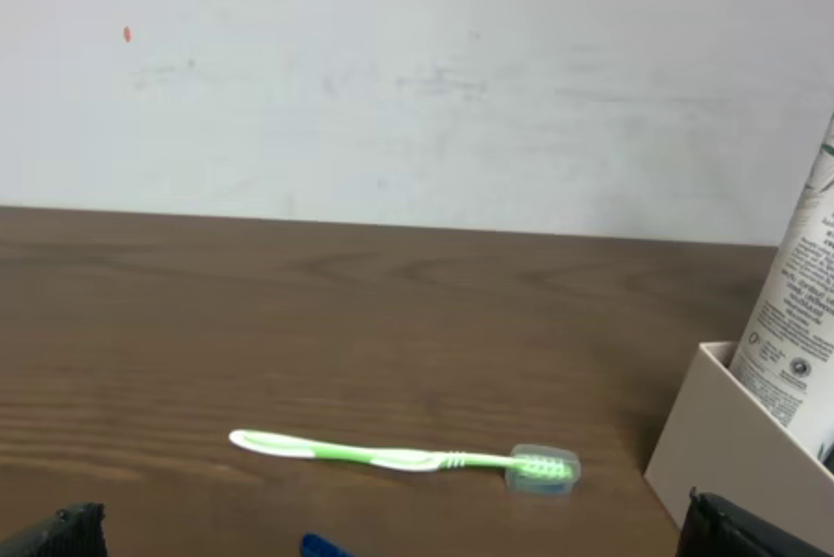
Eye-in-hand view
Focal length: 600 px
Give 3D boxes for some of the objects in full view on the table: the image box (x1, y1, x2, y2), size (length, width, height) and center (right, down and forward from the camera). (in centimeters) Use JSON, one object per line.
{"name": "green white toothbrush", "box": [229, 429, 581, 492], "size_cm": [19.0, 1.4, 2.2], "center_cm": [-1.0, 9.7, 32.3]}

